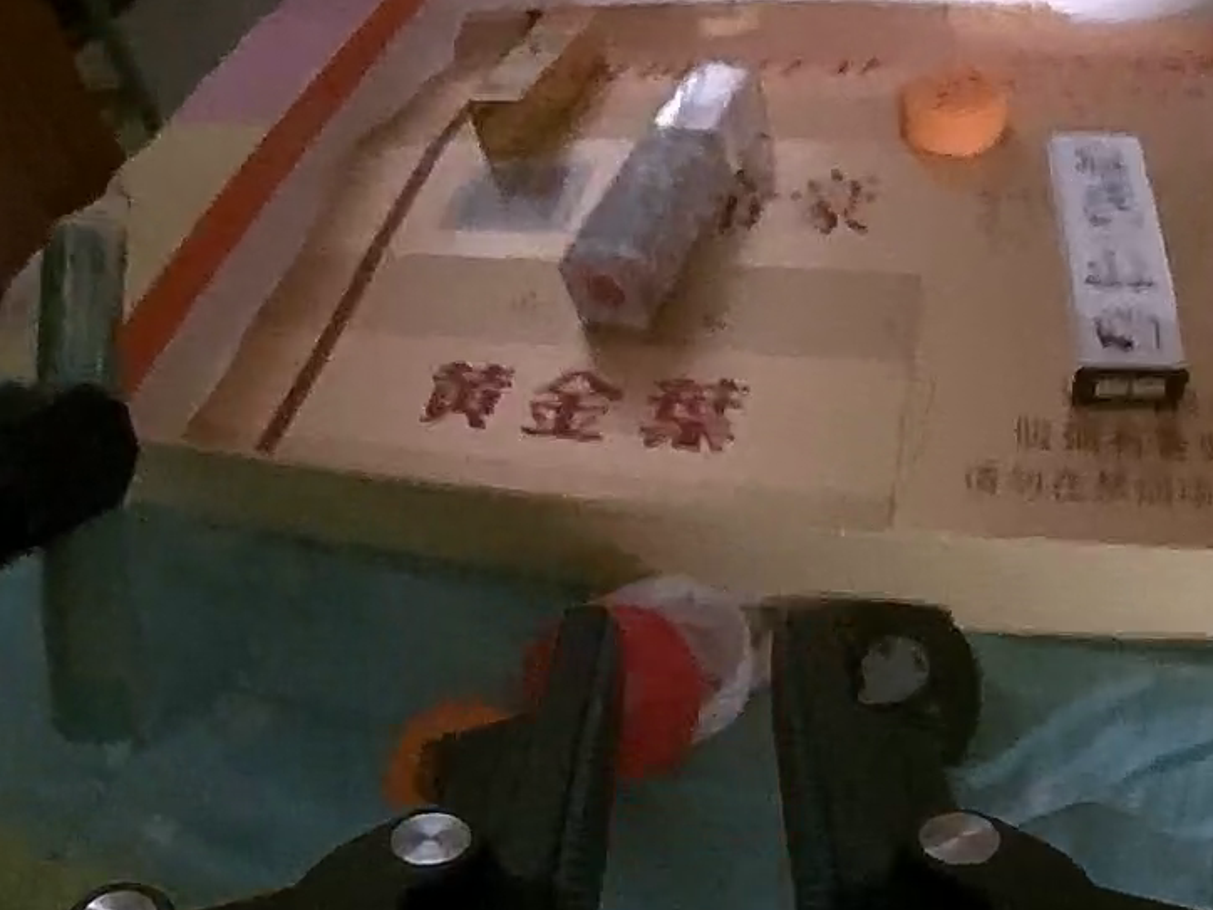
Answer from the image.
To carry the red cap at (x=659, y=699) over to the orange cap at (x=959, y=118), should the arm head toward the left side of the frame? no
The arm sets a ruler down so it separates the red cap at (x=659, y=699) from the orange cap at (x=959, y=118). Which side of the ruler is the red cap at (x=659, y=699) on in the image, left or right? left
